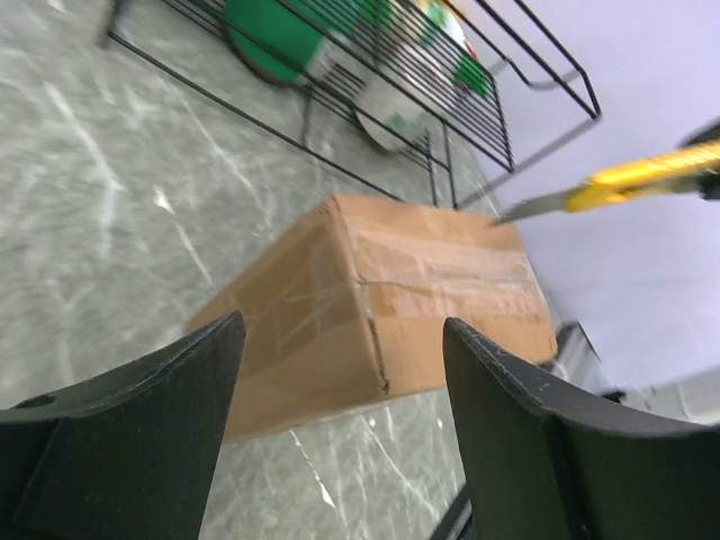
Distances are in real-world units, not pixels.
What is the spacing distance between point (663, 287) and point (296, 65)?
0.695m

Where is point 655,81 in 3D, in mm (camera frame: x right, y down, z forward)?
(444, -286, 651)

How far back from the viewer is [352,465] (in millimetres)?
423

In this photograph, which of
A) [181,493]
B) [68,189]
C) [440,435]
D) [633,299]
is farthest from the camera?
[633,299]

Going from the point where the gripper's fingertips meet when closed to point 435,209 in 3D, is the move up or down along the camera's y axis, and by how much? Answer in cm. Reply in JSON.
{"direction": "up", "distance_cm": 5.5}

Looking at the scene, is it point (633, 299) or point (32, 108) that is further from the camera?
point (633, 299)

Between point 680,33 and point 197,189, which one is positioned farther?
point 680,33

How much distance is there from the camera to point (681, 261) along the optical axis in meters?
0.716

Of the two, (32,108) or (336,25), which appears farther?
(336,25)

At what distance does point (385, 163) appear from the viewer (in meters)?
0.623

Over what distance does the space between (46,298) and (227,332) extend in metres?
0.248

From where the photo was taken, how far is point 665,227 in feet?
2.337

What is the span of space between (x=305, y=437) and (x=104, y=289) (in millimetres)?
210

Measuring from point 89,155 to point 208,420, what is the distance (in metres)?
0.328

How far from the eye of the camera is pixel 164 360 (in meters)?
0.100

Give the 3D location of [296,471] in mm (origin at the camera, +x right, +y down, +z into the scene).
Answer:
(-54, 174, 383)

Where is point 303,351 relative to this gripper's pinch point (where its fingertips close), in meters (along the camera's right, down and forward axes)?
(-0.022, 0.022, 0.072)

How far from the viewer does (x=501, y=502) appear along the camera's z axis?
0.288 feet

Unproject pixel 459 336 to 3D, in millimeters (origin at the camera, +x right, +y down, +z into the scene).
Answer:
(29, 18, 125)

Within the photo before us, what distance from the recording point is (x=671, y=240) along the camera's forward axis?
71.3 cm

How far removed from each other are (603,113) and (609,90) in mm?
34

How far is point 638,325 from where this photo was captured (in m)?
0.795

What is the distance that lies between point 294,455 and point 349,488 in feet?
0.224

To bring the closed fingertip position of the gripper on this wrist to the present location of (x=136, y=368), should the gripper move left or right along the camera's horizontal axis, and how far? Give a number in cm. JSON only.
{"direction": "left", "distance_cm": 4.2}

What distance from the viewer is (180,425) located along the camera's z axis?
0.326 feet

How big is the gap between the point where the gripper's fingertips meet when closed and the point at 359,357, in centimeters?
4.6

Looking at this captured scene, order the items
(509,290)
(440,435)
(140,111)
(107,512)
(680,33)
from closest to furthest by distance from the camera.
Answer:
(107,512)
(509,290)
(140,111)
(440,435)
(680,33)
